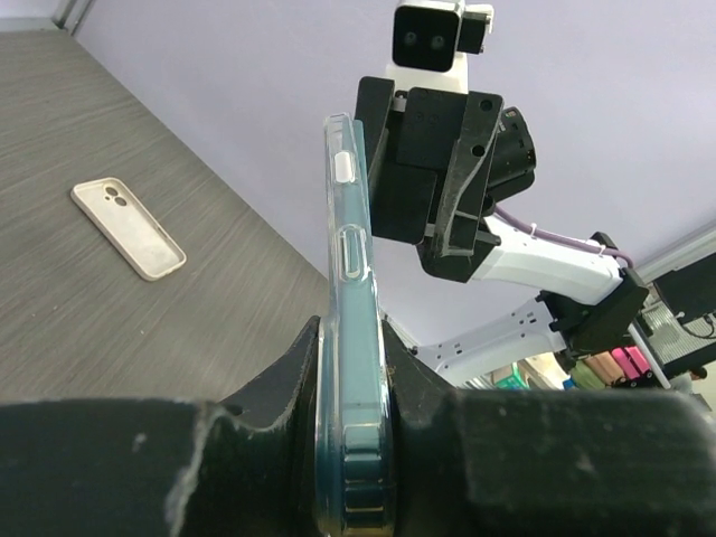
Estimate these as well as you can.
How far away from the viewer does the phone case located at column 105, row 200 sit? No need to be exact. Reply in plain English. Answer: Close to 558 millimeters.
